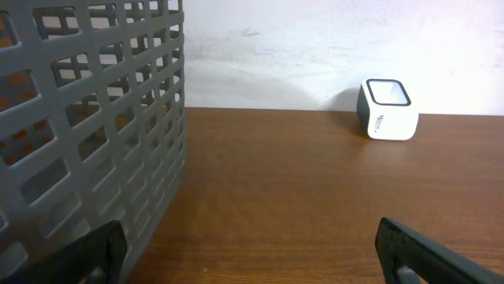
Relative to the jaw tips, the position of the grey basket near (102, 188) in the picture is higher.
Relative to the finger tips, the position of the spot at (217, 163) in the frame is higher.
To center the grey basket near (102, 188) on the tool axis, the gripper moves 10.4 centimeters left and 3.4 centimeters down.
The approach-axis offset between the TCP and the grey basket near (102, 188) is 7.3 centimeters.
